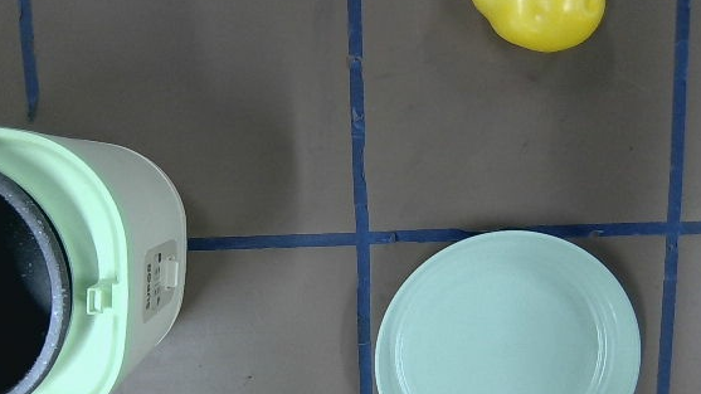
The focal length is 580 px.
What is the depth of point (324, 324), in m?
0.464
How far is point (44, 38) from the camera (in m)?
0.430
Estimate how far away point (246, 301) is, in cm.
46.2
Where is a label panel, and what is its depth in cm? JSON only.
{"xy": [162, 290], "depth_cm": 36.8}
